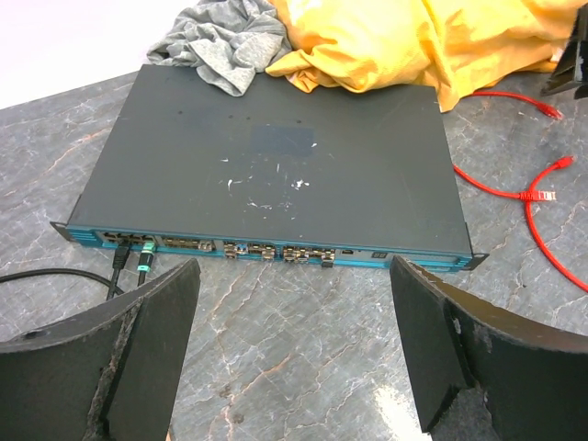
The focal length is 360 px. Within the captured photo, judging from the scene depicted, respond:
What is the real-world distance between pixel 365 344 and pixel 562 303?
23.9cm

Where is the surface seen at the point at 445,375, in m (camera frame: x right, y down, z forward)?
(0.038, 0.040, 0.094)

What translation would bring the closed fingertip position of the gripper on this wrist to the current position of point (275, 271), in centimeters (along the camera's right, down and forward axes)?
(-2.6, 3.8, 26.4)

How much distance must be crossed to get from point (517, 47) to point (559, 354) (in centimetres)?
67.5

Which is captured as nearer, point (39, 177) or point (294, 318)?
point (294, 318)

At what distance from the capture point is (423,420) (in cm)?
11.2

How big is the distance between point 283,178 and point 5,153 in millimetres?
386

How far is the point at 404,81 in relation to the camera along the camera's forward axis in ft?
1.69

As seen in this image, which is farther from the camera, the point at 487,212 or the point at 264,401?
the point at 487,212

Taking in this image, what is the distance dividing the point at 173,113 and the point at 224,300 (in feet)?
0.86

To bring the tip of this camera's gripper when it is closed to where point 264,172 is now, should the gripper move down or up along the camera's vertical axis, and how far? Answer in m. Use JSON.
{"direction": "up", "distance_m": 0.078}

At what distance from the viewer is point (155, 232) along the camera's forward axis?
383 millimetres

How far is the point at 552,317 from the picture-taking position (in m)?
0.40

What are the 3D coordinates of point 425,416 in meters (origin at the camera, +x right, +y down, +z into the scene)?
(0.039, 0.059, 0.109)

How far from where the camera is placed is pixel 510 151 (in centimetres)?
53.5

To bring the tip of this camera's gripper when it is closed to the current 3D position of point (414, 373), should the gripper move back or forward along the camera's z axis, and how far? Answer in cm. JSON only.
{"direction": "back", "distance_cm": 3.0}

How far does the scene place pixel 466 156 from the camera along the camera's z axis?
20.60 inches

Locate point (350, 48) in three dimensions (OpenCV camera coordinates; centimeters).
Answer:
(6.3, -21.5, 44.3)

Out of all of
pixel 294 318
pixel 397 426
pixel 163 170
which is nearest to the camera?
pixel 397 426

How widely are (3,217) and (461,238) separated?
0.54 meters

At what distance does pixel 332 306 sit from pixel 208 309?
0.440 feet

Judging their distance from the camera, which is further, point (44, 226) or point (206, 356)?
point (44, 226)

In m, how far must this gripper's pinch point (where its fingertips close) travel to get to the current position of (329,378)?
0.25

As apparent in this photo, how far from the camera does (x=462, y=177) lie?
50.1 cm

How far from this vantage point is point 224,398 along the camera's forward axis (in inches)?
13.42

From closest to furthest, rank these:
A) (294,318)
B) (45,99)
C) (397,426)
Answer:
(397,426)
(294,318)
(45,99)

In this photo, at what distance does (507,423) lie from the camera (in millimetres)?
70
